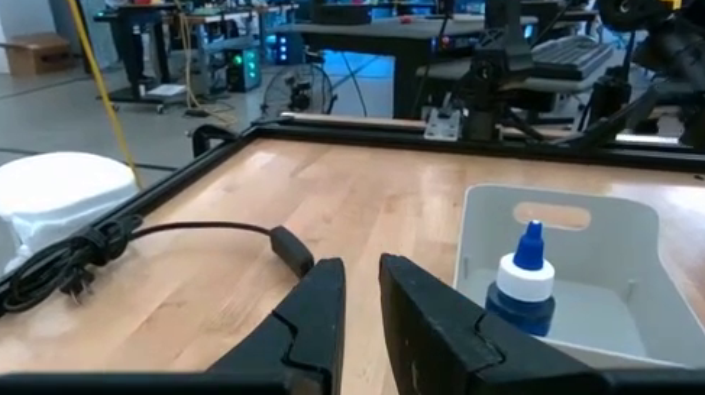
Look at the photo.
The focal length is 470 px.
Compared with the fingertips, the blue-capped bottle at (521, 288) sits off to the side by 10.0 cm right.
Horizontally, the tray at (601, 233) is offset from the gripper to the right.
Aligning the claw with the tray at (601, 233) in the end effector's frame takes 22.2 cm right and 11.1 cm down.
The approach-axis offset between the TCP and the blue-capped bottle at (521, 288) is 11.9 cm.
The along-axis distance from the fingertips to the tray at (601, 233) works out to 24.7 cm.
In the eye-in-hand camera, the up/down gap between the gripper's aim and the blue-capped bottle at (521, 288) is 8.2 cm down.
